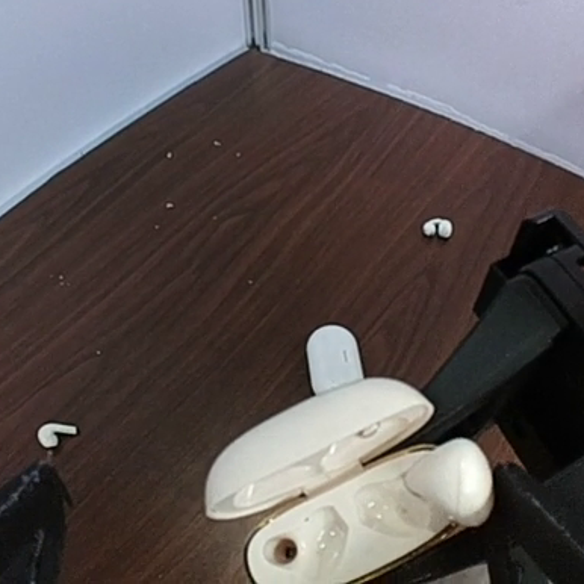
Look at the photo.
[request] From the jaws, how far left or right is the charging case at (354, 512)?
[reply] Right by 1.7 cm.
